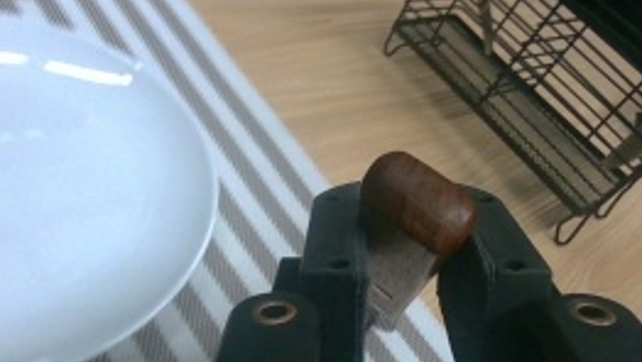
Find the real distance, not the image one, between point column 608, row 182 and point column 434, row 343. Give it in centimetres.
23.3 centimeters.
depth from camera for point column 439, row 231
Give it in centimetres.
8.6 centimeters.
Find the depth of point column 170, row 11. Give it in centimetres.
37.1 centimeters.
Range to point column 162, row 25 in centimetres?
35.8 centimeters.
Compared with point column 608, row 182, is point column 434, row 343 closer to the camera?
Yes.
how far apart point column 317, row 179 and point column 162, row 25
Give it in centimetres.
14.8 centimeters.
